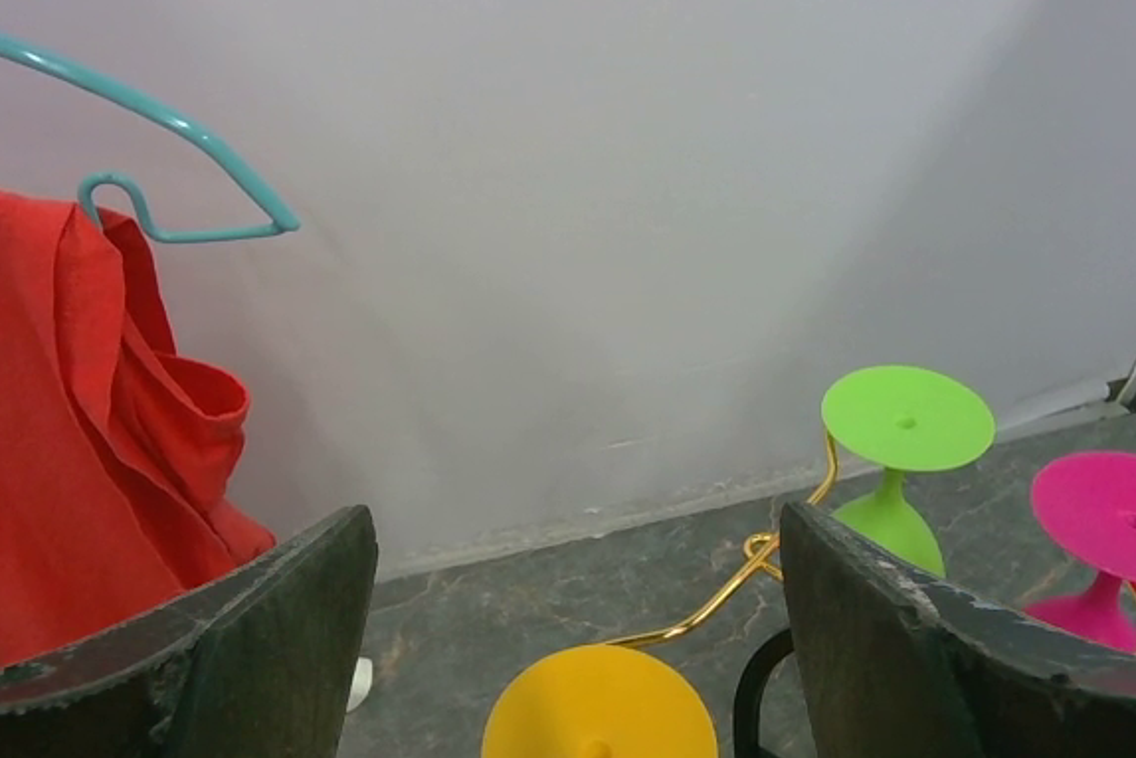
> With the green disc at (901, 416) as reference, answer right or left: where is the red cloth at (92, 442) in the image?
left
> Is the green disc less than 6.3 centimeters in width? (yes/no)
no
